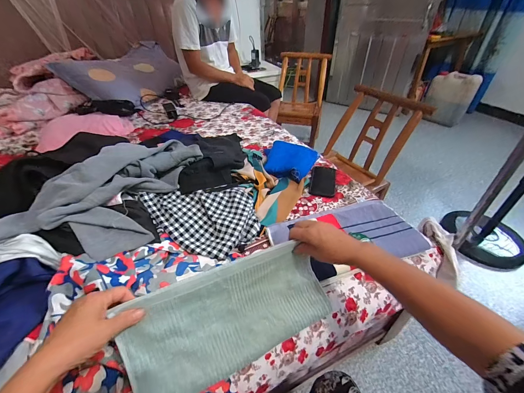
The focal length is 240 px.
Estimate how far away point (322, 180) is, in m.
0.820
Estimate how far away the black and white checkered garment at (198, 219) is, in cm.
60.8
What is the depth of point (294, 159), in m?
0.858
